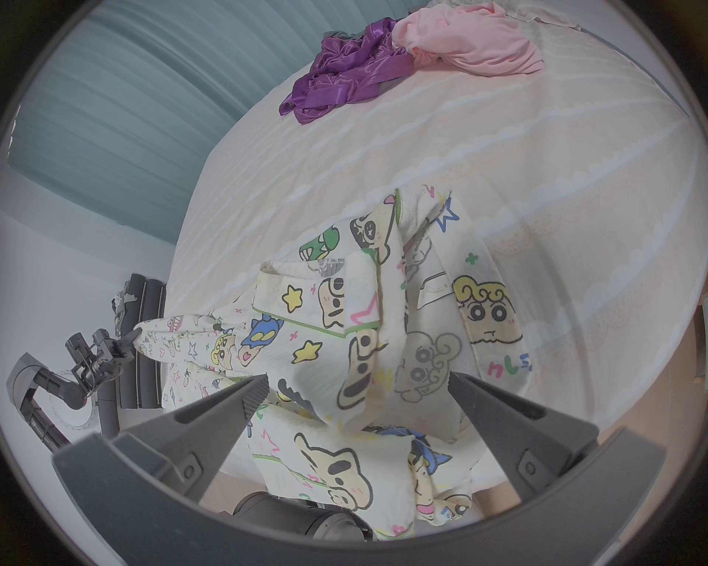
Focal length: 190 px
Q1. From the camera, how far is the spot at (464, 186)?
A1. 124 millimetres

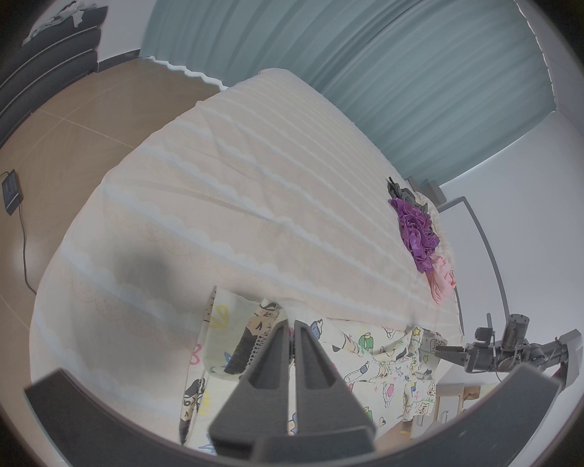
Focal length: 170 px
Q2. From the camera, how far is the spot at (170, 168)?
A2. 165 millimetres

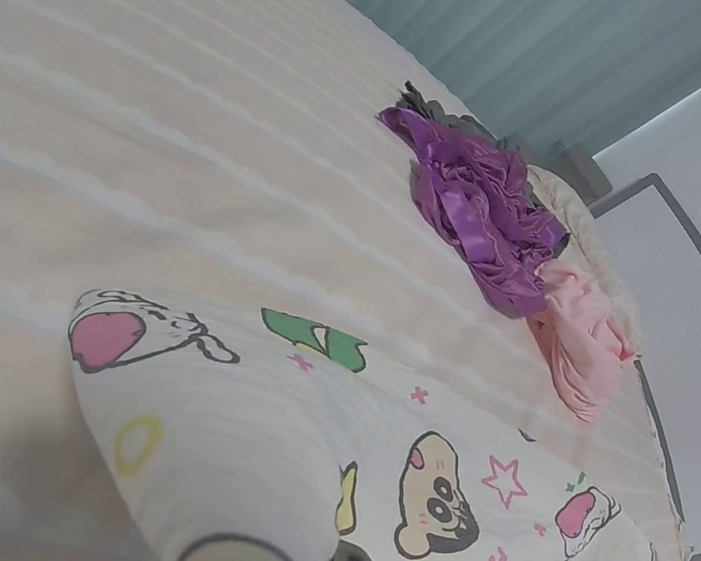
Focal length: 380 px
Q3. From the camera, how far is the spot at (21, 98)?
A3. 168 millimetres

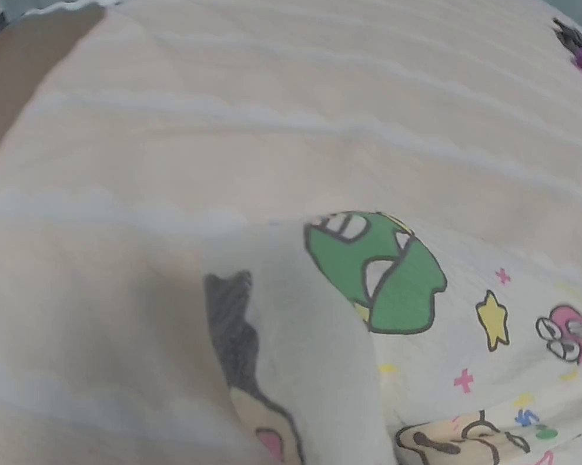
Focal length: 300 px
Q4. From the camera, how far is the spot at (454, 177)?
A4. 157 millimetres

